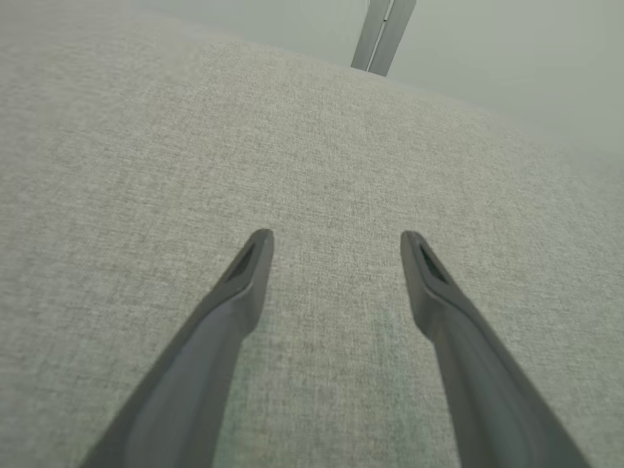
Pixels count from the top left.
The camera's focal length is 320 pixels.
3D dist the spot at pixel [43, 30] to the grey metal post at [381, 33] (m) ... 0.506
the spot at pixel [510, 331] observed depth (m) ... 0.136
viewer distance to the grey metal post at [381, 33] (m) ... 0.544
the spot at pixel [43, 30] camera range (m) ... 0.214
